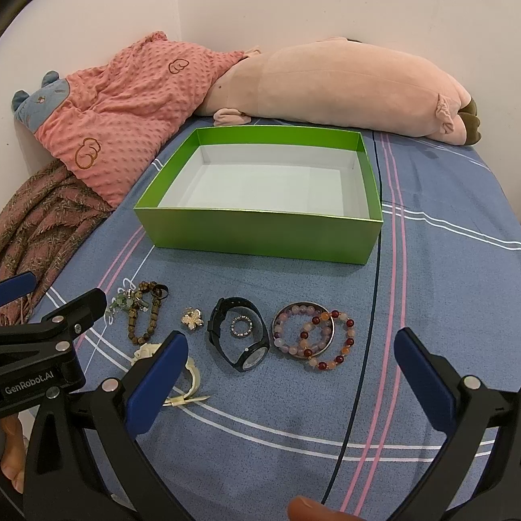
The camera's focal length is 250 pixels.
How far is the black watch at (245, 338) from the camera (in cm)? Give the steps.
Physical size ≈ 6.7 cm
Endpoints: (214, 307), (264, 357)
Apparent size = sqrt((264 - 214)^2 + (357 - 307)^2) = 71 px
Depth = focal length * physical size / apparent size = 250 * 6.7 / 71 = 23.6 cm
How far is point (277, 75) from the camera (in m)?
0.433
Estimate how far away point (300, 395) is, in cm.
20.0
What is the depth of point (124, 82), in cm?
34.5
